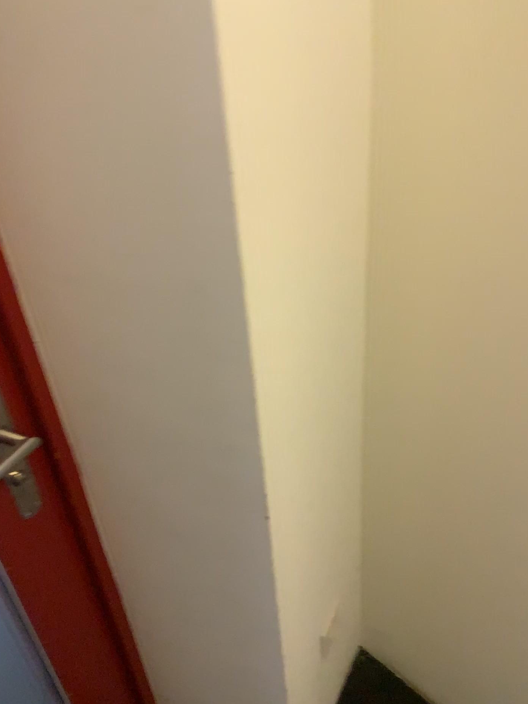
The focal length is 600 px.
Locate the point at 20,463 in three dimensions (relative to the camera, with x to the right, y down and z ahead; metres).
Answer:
(-0.33, 0.15, 0.81)

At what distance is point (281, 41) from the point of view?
0.56m

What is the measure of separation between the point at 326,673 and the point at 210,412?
2.79ft

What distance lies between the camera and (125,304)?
2.19 ft

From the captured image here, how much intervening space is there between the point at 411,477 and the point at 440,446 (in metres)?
0.12

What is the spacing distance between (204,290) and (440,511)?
2.30 feet

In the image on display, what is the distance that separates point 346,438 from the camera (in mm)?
1097

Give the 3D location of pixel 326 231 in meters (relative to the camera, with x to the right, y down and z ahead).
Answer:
(0.08, -0.16, 0.79)

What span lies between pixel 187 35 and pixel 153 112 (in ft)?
0.23

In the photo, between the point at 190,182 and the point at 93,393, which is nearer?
the point at 190,182

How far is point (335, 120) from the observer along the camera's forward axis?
74 centimetres

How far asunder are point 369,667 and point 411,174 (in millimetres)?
1229

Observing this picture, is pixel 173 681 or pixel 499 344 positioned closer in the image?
pixel 499 344

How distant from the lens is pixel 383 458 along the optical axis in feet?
3.74

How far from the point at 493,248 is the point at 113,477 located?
609mm

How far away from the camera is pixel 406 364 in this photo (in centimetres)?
99

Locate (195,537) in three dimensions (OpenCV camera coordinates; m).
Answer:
(-0.10, 0.26, 0.86)

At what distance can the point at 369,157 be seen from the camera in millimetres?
852

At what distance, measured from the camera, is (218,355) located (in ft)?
2.12

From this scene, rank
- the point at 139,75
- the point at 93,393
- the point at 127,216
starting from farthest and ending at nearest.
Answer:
the point at 93,393
the point at 127,216
the point at 139,75

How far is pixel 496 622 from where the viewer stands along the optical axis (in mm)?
1099

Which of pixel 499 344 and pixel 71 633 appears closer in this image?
pixel 499 344

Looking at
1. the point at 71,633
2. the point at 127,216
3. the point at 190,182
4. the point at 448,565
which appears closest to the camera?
the point at 190,182
